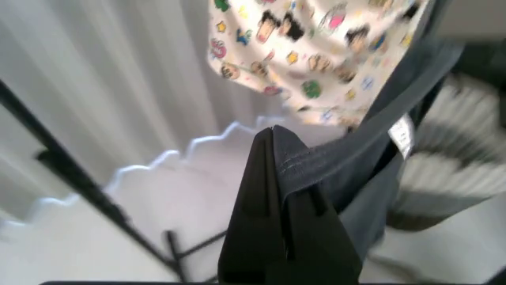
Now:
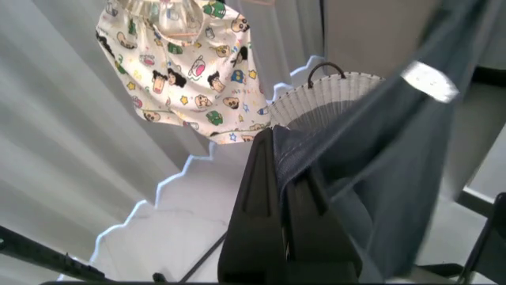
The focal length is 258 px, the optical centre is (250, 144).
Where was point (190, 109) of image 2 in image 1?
[290, 72]
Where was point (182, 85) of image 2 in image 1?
[295, 39]
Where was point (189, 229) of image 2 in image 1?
[213, 198]
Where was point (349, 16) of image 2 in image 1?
[468, 29]
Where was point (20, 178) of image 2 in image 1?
[68, 85]
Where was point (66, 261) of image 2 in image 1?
[99, 194]
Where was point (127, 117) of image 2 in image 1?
[192, 61]
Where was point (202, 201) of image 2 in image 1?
[235, 173]
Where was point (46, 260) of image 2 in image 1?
[81, 187]
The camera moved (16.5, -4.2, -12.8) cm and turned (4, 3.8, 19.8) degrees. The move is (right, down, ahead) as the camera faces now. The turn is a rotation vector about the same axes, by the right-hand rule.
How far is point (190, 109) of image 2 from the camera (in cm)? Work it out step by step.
Same point in image 1: (290, 72)
Lens distortion: small
Corrected for the turn = (290, 72) rotated by (-4, -3.8, -19.8) degrees = (249, 85)
Shift in x = 249 - 190 = 59 px
Pixels from centre = 249 - 250 = -1 px
Depth = (focal length * move right - pixels from centre * move ahead) / shift = (258 * 16.5 - (-1) * (-12.8)) / 59 = (4257 - 12.8) / 59 = 4244.2 / 59 = 71.9 cm
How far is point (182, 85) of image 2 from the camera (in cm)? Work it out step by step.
Same point in image 1: (295, 39)
Lens distortion: small
Corrected for the turn = (295, 39) rotated by (-4, -3.8, -19.8) degrees = (243, 54)
Shift in x = 243 - 182 = 61 px
Pixels from centre = 243 - 250 = -7 px
Depth = (focal length * move right - pixels from centre * move ahead) / shift = (258 * 16.5 - (-7) * (-12.8)) / 61 = (4257 - 89.6) / 61 = 4167.4 / 61 = 68.3 cm
